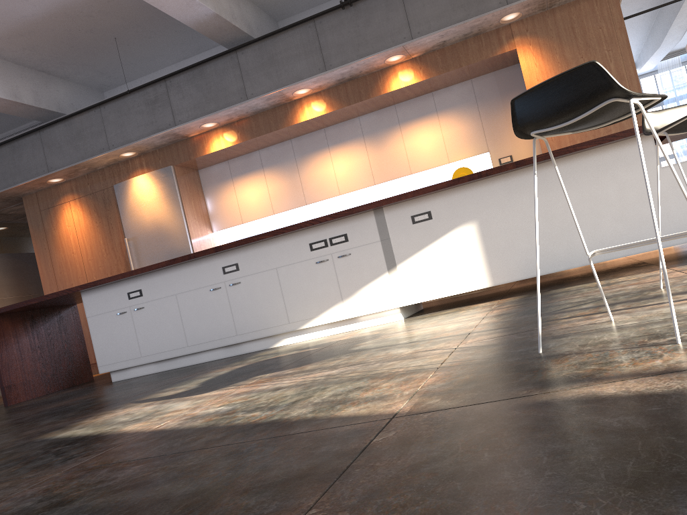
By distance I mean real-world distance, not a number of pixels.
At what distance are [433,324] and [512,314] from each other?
67cm

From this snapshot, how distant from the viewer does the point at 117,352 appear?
5.59 meters

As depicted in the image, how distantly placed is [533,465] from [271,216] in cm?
730

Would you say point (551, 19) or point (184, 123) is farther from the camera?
point (184, 123)

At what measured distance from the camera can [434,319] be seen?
411cm

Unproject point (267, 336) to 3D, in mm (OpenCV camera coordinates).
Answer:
(-871, 566, 5106)

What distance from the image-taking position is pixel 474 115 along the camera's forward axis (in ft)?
23.3

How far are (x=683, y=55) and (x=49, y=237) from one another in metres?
14.1

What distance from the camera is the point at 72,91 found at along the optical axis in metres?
8.07

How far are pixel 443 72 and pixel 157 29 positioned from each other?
355cm

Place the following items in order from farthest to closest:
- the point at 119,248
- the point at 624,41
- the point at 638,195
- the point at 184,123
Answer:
the point at 119,248
the point at 184,123
the point at 624,41
the point at 638,195

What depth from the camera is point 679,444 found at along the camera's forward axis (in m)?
0.90

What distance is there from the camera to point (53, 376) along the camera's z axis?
6.44 m

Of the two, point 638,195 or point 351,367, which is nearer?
point 351,367

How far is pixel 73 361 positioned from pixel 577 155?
5753 millimetres

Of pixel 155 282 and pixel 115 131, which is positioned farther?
pixel 115 131

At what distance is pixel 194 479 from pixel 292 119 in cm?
629

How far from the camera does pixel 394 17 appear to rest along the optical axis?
6.27 m

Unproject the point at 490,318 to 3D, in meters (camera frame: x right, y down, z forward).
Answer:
(0.67, 0.27, 3.30)

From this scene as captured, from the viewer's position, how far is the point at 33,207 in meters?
8.47

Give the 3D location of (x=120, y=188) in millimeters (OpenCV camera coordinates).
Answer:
(-3328, -1104, 7957)

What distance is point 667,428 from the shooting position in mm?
983

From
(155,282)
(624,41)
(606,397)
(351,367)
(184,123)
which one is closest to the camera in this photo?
(606,397)
